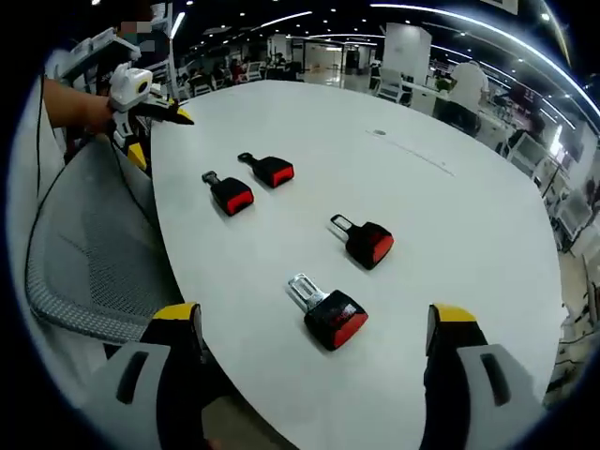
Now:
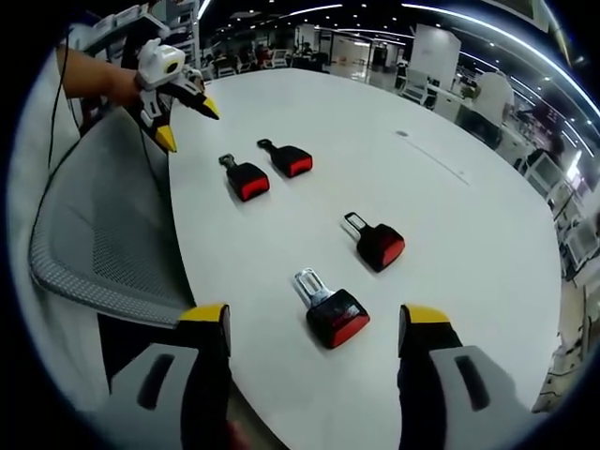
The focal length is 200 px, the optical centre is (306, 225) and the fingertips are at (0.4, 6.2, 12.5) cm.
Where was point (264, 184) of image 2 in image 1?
[249, 196]
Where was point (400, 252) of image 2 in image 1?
[390, 248]
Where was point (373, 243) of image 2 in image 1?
[362, 242]
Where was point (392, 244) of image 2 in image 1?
[380, 240]
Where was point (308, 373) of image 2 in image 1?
[312, 375]
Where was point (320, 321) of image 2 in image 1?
[318, 323]
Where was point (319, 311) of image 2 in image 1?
[316, 314]
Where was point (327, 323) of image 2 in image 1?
[325, 325]
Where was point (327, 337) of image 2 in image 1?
[328, 338]
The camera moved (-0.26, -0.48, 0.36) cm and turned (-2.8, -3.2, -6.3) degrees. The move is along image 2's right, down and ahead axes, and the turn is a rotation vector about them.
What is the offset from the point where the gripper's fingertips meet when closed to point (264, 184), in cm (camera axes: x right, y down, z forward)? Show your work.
Same point in image 1: (249, 196)
Lens distortion: small
With the camera's turn undone = (249, 196) rotated by (2.8, 3.2, 6.3) degrees = (264, 181)
Parallax in y = 181 - 184 = -3 px, too small to triangulate
Depth: about 30.9 cm
Right of the camera: about -6.6 cm
Down from the camera: about -6.6 cm
Offset = (right, down, depth) - fingertips = (-6.6, -6.6, 30.9) - (0.4, 6.2, 12.5) = (-7.0, -12.8, 18.4) cm
Between the fingers? no
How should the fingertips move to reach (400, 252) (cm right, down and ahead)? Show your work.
Same point in image 1: (390, 248)
Lens distortion: small
With the camera's turn undone = (390, 248) rotated by (2.8, 3.2, 6.3) degrees = (400, 248)
Parallax in y = 248 - 252 = -4 px, too small to triangulate
Depth: about 24.4 cm
Right of the camera: about 12.6 cm
Down from the camera: about 3.7 cm
Offset = (right, down, depth) - fingertips = (12.6, 3.7, 24.4) - (0.4, 6.2, 12.5) = (12.2, -2.5, 11.9) cm
Between the fingers? no
